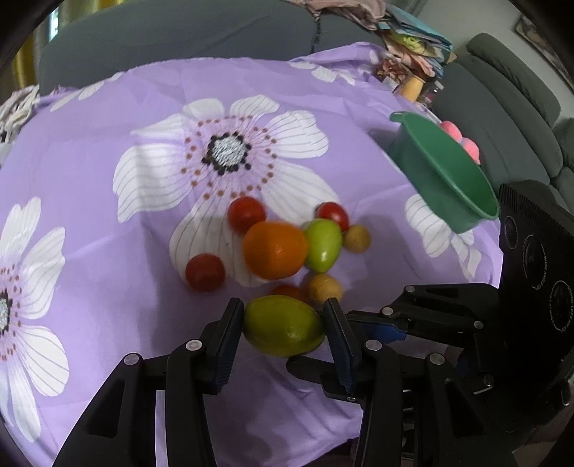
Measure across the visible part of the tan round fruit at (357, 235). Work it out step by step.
True size ≈ 2.5 cm
Edges: (357, 224), (357, 253)
Size in pixels = 253 - 224 = 29 px
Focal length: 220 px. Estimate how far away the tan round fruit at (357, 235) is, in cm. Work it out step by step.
Distance from the camera = focal length · true size / size in pixels = 220 · 2.5 / 29 = 19.0 cm
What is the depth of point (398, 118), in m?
0.229
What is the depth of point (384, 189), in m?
0.225
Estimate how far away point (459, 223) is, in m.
0.213
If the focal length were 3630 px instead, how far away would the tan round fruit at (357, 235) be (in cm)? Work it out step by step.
Distance from the camera = focal length · true size / size in pixels = 3630 · 2.5 / 29 = 312.9 cm
